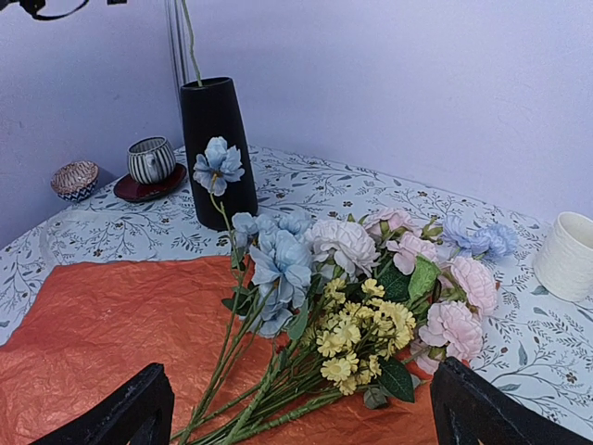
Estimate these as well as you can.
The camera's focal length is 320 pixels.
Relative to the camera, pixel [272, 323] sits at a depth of 307 millimeters.
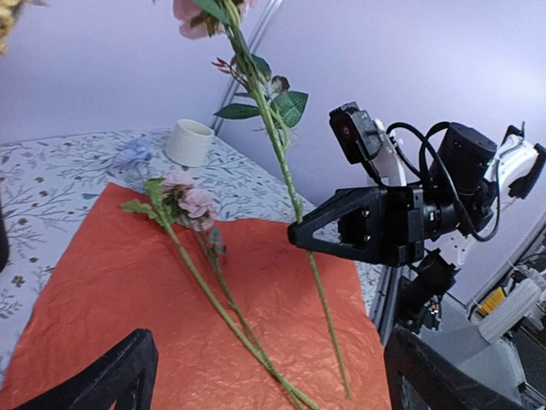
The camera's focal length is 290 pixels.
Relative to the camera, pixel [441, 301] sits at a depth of 683 millimeters.
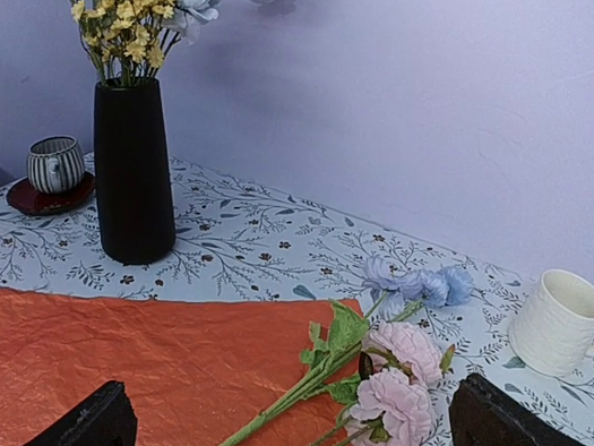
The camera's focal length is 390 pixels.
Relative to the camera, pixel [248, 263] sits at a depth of 477 millimeters.
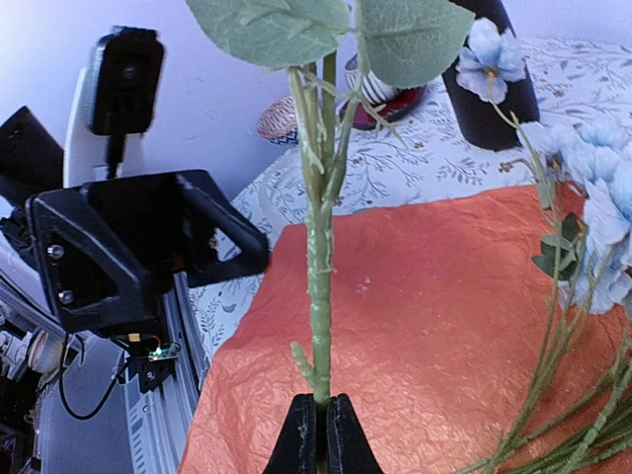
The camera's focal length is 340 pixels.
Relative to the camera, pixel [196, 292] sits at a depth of 472 millimeters.
